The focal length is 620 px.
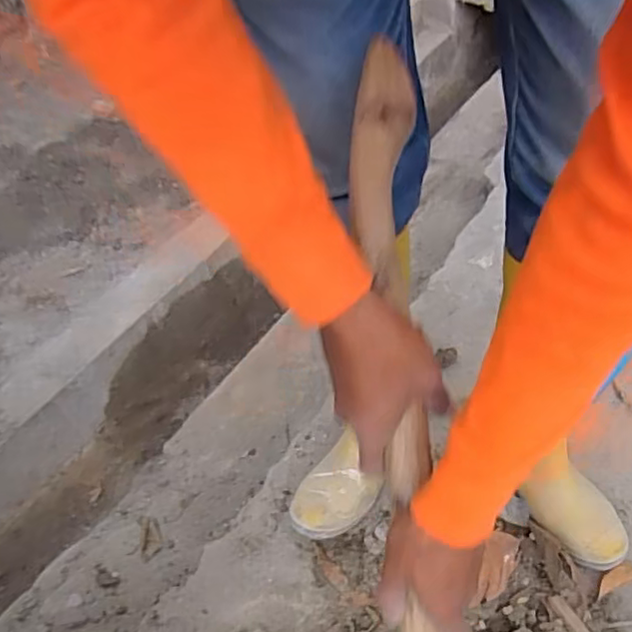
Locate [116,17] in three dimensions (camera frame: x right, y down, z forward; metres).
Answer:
(-0.095, -0.142, 0.393)

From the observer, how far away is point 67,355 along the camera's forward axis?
48.57 inches

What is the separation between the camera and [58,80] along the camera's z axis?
182.3 cm

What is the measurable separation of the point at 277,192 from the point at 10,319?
108.8 cm

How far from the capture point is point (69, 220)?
153.3 centimetres

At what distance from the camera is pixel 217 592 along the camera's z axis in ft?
2.516

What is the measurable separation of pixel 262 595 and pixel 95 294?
793mm

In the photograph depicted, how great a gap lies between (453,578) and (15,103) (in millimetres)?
1726

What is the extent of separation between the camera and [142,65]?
0.401 meters

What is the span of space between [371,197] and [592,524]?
0.494 m

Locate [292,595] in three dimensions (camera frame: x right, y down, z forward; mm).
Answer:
(-32, 359, 746)

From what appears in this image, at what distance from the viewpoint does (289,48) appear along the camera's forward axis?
574 millimetres

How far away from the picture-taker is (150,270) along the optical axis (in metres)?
1.404

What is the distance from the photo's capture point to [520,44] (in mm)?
532

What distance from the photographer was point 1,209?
1.598 meters

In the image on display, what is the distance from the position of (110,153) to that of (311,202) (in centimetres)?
137.0

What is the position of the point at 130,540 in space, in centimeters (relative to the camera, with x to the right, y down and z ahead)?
(-27.9, 35.1, 95.3)
